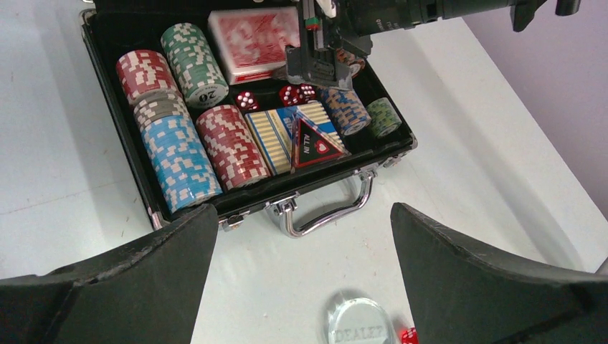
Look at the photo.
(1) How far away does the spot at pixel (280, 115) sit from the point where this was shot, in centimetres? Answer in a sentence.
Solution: The depth is 30.2 centimetres.
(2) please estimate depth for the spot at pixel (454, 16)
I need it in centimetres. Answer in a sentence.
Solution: That's 19.0 centimetres.
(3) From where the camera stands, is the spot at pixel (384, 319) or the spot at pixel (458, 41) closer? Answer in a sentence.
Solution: That's the spot at pixel (384, 319).
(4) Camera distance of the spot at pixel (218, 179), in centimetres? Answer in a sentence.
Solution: I'd estimate 24.4 centimetres.
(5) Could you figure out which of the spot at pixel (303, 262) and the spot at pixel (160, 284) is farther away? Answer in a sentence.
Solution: I think the spot at pixel (303, 262).
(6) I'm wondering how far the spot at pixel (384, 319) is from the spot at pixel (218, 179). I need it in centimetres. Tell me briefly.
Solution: Around 19.7 centimetres.
